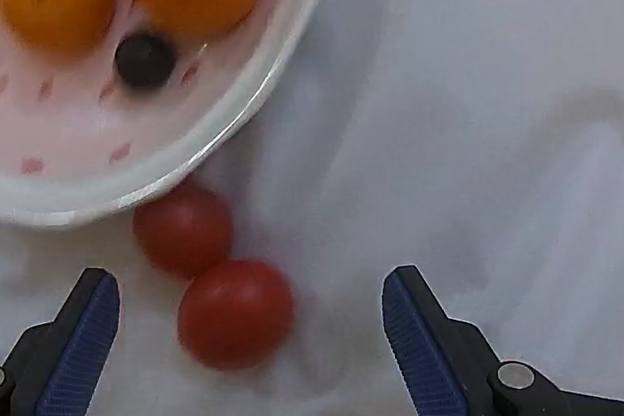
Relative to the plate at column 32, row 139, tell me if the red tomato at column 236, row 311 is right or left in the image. right
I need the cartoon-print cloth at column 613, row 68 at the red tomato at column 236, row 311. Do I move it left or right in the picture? left
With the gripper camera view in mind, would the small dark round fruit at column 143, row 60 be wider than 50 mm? no
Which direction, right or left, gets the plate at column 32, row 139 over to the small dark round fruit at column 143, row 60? right
